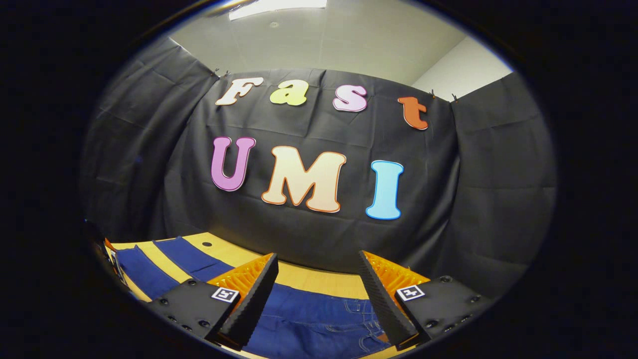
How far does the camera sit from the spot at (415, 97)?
Roughly 27.9 inches.

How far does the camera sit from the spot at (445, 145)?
Roughly 26.8 inches.

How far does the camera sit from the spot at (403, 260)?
Roughly 26.8 inches.

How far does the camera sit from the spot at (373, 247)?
Roughly 26.5 inches.

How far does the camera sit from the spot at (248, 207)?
Roughly 27.5 inches.

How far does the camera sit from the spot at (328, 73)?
Roughly 28.9 inches.

